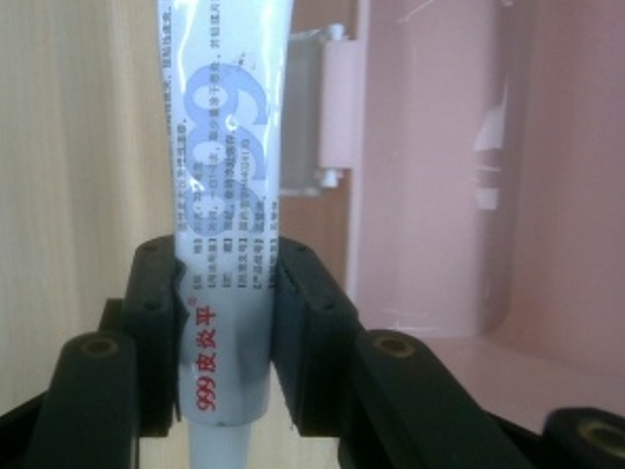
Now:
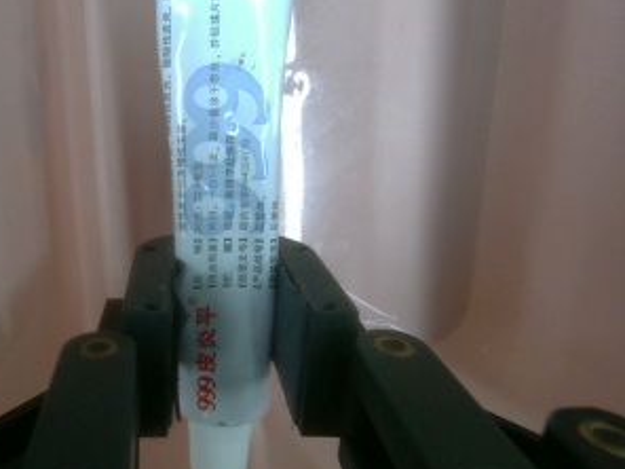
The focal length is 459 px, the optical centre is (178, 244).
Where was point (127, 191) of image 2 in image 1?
[283, 208]
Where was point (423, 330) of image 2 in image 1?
[483, 312]
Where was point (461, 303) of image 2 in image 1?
[509, 291]
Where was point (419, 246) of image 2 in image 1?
[479, 250]
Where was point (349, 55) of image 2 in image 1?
[434, 121]
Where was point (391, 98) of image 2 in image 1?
[460, 148]
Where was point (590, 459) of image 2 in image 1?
on the gripper
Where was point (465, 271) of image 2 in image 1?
[511, 268]
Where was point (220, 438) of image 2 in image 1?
moved
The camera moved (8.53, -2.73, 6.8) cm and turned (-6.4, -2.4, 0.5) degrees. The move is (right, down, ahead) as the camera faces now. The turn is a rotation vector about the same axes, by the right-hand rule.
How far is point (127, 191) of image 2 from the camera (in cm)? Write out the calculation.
In image 1: (283, 208)
Lens distortion: small
Without the rotation = (283, 208) rotated by (6.4, 2.4, -0.5) degrees = (305, 154)
Parallax in x = 305 − 127 = 178 px
Pixels from centre = 305 − 178 = 127 px
Depth = (focal length × move right − pixels from centre × move ahead) / parallax = (459 × 8.53 − 127 × 6.8) / 178 = (3915.27 − 863.6) / 178 = 3051.67 / 178 = 17.1 cm
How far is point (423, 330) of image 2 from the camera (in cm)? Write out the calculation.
In image 1: (483, 312)
Lens distortion: small
Without the rotation = (483, 312) rotated by (6.4, 2.4, -0.5) degrees = (509, 259)
Parallax in x = 509 − 423 = 86 px
Pixels from centre = 509 − 178 = 331 px
Depth = (focal length × move right − pixels from centre × move ahead) / parallax = (459 × 8.53 − 331 × 6.8) / 86 = (3915.27 − 2250.8) / 86 = 1664.47 / 86 = 19.4 cm
